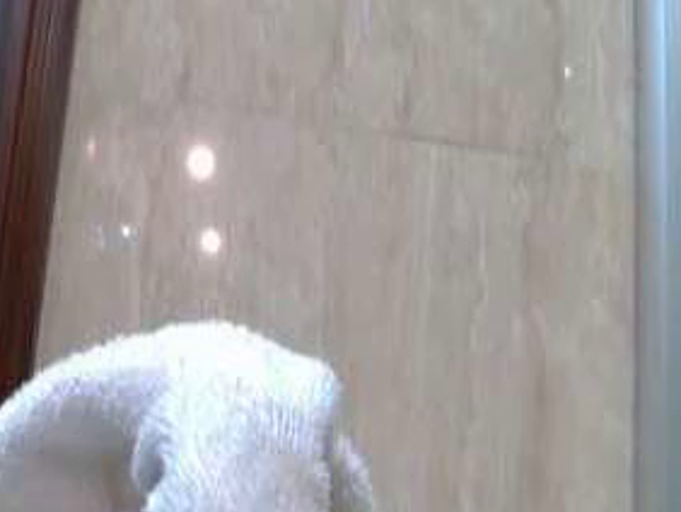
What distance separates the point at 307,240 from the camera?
0.704 metres

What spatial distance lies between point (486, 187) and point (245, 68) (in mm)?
233

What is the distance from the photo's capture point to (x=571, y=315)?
2.399ft

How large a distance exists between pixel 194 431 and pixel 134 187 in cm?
53.4

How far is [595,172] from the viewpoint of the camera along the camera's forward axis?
29.97 inches

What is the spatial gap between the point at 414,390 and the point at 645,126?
28.0cm

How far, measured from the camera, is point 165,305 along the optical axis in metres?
0.671

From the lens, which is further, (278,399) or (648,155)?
(648,155)

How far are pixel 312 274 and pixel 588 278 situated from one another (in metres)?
0.242

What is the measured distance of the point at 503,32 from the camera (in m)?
0.774

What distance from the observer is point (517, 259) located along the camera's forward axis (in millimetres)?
733

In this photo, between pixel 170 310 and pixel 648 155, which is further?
pixel 648 155

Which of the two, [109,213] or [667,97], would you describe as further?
[667,97]

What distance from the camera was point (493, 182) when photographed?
743mm

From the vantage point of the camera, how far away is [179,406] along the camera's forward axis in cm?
18.7

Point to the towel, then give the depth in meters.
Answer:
(179, 431), 0.182 meters

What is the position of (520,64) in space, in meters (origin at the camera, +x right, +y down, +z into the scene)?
(0.160, -0.132, 0.770)

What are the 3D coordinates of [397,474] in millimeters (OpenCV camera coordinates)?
(45, 139, 678)
